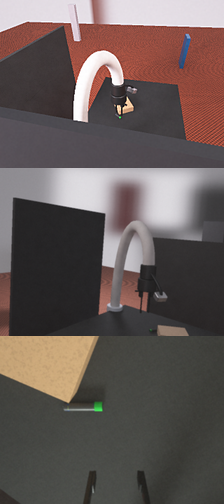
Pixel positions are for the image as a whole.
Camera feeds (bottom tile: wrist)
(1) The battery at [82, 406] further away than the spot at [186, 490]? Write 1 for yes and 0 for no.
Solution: 0
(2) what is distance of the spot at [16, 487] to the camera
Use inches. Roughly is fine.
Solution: 10
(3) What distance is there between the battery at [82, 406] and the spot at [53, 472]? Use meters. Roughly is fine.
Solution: 0.13
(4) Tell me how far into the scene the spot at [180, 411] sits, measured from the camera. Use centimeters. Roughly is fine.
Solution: 19
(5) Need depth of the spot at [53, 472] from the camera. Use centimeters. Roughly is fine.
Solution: 24
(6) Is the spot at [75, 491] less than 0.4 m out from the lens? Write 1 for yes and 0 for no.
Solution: 1
